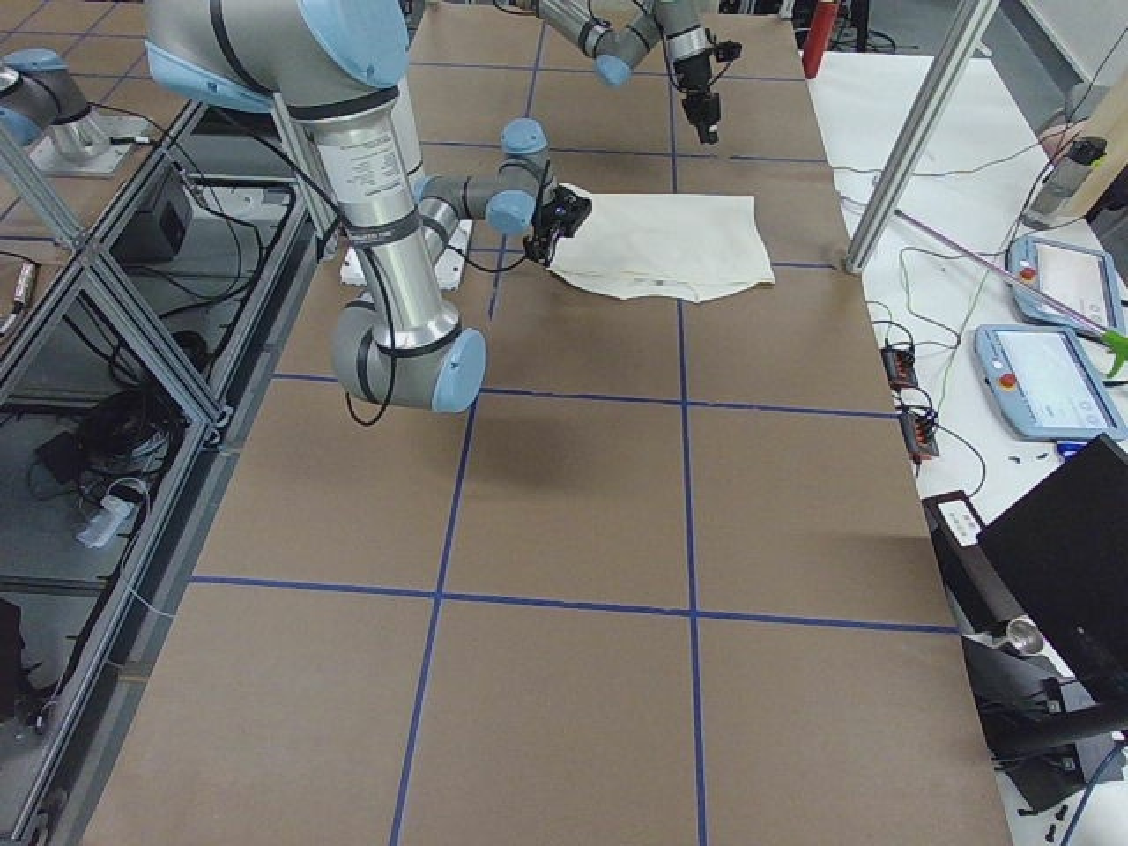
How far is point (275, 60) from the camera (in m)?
0.62
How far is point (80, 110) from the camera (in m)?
1.65
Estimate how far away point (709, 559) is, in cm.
105.8
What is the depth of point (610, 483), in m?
1.14
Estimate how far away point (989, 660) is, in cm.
102.9
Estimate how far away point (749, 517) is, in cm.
110.2
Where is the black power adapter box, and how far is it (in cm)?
(150, 237), 242.4 cm
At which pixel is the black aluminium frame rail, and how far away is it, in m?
(87, 764), 1.643 m
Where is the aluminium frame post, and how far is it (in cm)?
(922, 133), 115.2 cm
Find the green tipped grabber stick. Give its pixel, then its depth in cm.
(1116, 342), 134.9 cm
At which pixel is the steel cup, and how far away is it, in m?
(1024, 635), 1.065 m
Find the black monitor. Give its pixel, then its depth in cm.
(1061, 549), 86.5 cm
